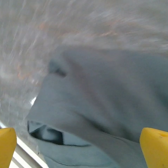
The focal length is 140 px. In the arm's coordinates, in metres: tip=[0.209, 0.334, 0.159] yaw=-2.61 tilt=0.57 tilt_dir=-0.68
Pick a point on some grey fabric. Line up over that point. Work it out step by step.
Grey fabric: pixel (111, 98)
Going straight down, the gripper lands at: (93, 114)
Error right in the image ≈ 0.024 m
Error up in the image ≈ 0.022 m
Image right, in the arm's axes = (cos(yaw), sin(yaw)) = (cos(-2.61), sin(-2.61)) = (-0.862, -0.507)
Image up, in the arm's axes = (-sin(yaw), cos(yaw)) = (0.507, -0.862)
Move = error right × image right + error up × image up = 0.024 × (-0.862, -0.507) + 0.022 × (0.507, -0.862) = (-0.010, -0.031) m
New position = tip + move = (0.209, 0.334) + (-0.010, -0.031) = (0.199, 0.303) m
Distance to move = √((-0.010)² + (-0.031)²) = 0.033 m
Lined up already (within 0.02 m)? 0.033 ≥ 0.02, so no
